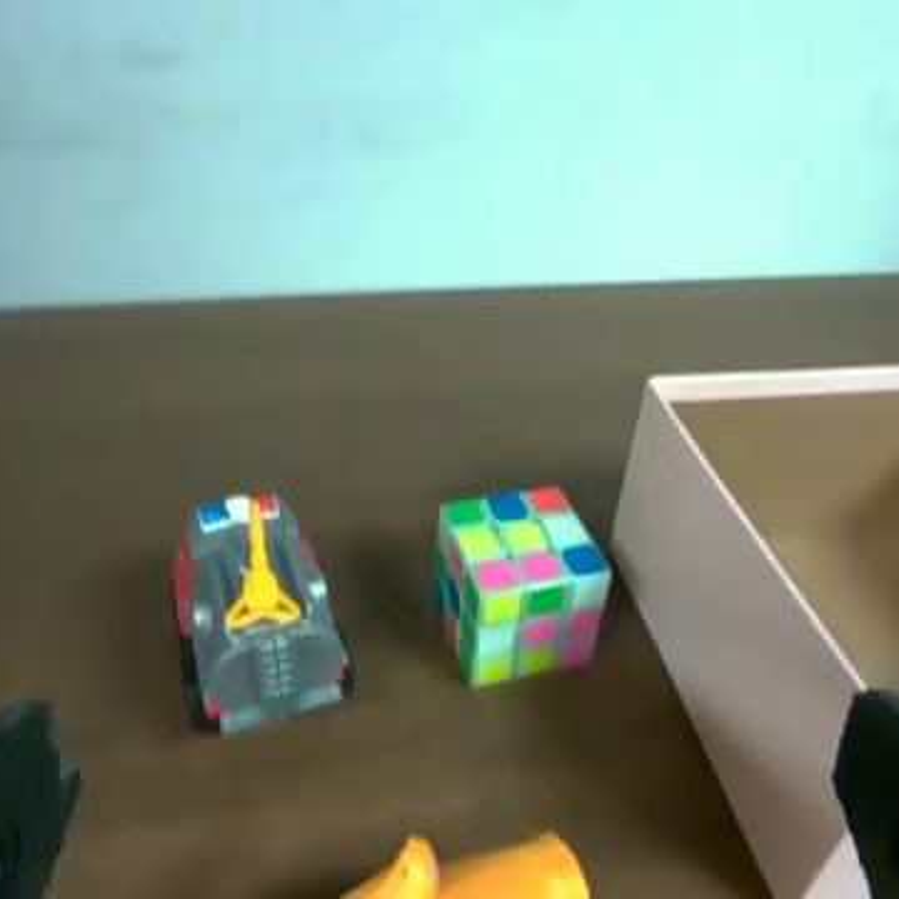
Operator: Distance of the coloured puzzle cube at (523, 570) from the gripper fingertips?
a) 0.224 metres
b) 0.124 metres
Robot: a) 0.224 metres
Operator: How much should the end effector move right or left, up or down, and forward or back to get to the yellow-orange toy at (540, 862)?
a) right by 0.022 metres, up by 0.126 metres and forward by 0.078 metres
b) left by 0.022 metres, down by 0.126 metres and forward by 0.078 metres
c) right by 0.022 metres, down by 0.126 metres and forward by 0.078 metres
d) left by 0.022 metres, up by 0.126 metres and forward by 0.078 metres
Robot: c) right by 0.022 metres, down by 0.126 metres and forward by 0.078 metres
